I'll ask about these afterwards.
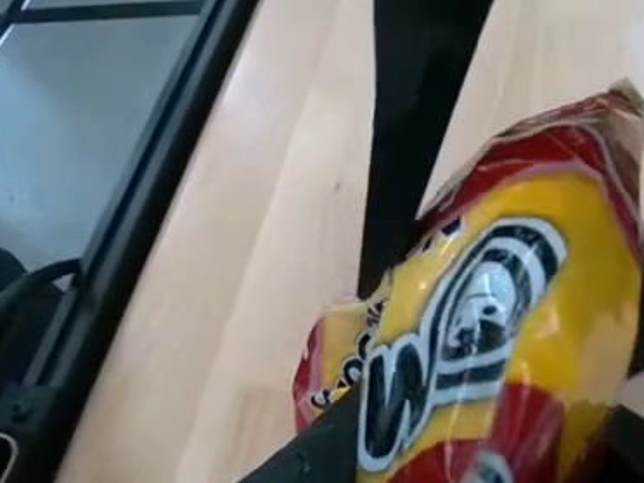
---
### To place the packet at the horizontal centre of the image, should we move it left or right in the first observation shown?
left

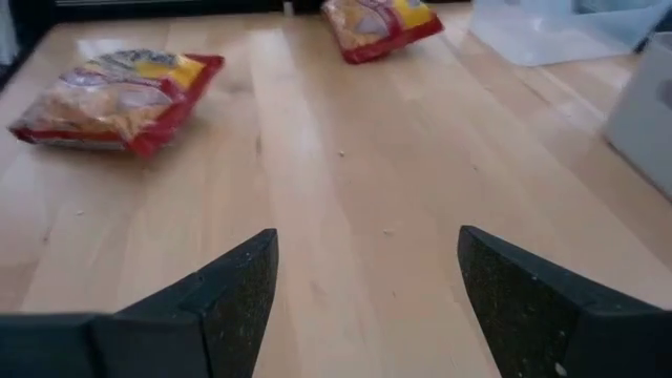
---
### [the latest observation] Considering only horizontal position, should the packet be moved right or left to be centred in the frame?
right

